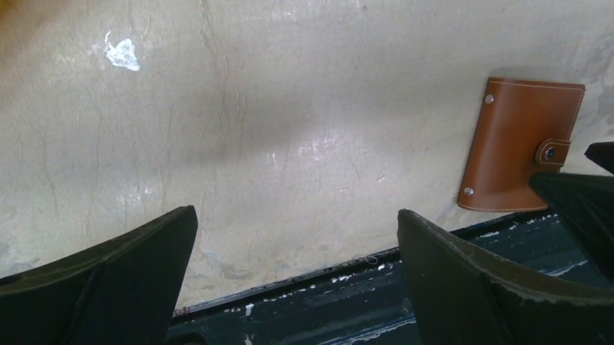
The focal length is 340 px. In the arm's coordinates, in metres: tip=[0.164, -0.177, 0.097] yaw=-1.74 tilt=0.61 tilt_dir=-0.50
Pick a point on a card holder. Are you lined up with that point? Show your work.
Card holder: pixel (528, 114)
Where the gripper would land if lowered straight down: (271, 162)
Offset right in the picture ≈ 0.189 m
Offset up in the picture ≈ 0.031 m
Picture right, in the arm's axes = (cos(yaw), sin(yaw)) = (cos(-1.74), sin(-1.74)) = (-0.168, -0.986)
Picture up, in the arm's axes = (-sin(yaw), cos(yaw)) = (0.986, -0.168)
Move = offset right * picture right + offset up * picture up = 0.189 * (-0.168, -0.986) + 0.031 * (0.986, -0.168) = (-0.001, -0.192) m
Target = tip + move = (0.164, -0.177) + (-0.001, -0.192) = (0.163, -0.369) m
Distance to move = sqrt((-0.001)^2 + (-0.192)^2) = 0.192 m
Lined up (within 0.02 m)? 0.192 >= 0.02, so no
